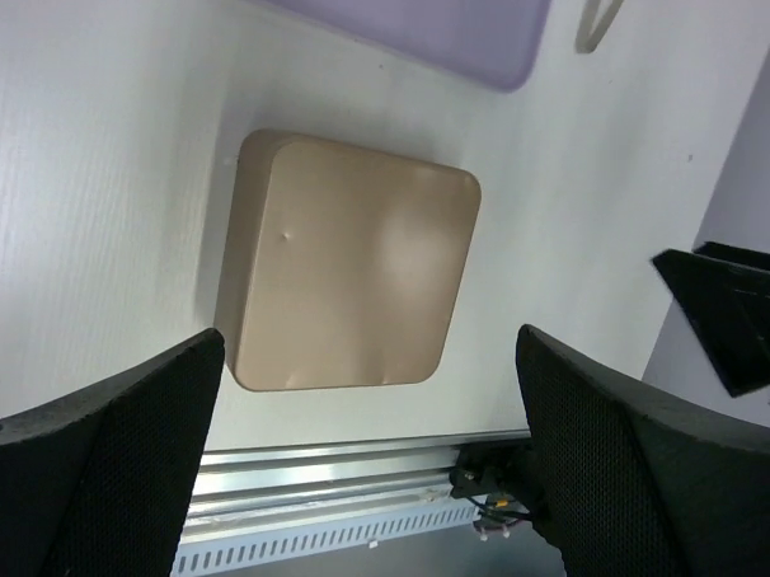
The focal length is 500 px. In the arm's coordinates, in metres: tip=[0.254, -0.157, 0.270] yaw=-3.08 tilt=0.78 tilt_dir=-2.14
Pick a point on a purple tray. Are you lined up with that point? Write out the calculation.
Purple tray: at (472, 20)
Going straight down, the gripper lands at: (195, 220)
Error right in the image ≈ 0.240 m
Error up in the image ≈ 0.154 m
Image right, in the arm's axes = (cos(yaw), sin(yaw)) = (cos(-3.08), sin(-3.08)) = (-0.998, -0.062)
Image up, in the arm's axes = (-sin(yaw), cos(yaw)) = (0.062, -0.998)
Move = error right · image right + error up · image up = 0.240 · (-0.998, -0.062) + 0.154 · (0.062, -0.998) = (-0.230, -0.169) m
New position = tip + move = (0.254, -0.157) + (-0.230, -0.169) = (0.024, -0.326) m
Length of the move = √((-0.230)² + (-0.169)²) = 0.285 m
Lined up (within 0.02 m)? 0.285 ≥ 0.02, so no
